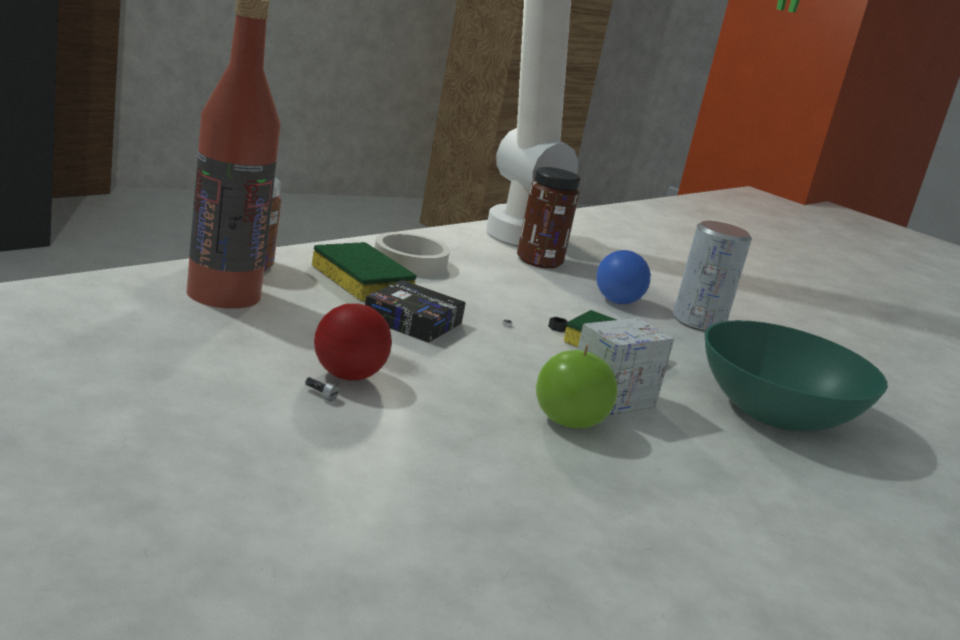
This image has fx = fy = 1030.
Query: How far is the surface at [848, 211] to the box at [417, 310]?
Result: 1287 mm
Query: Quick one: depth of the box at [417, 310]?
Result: 1058 mm
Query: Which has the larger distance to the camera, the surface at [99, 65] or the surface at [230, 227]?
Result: The surface at [99, 65]
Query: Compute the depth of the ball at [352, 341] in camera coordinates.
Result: 899 mm
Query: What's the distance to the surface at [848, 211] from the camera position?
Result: 2046 mm
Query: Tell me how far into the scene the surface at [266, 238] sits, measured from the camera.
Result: 1045 mm
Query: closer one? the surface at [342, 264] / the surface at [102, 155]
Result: The surface at [342, 264]
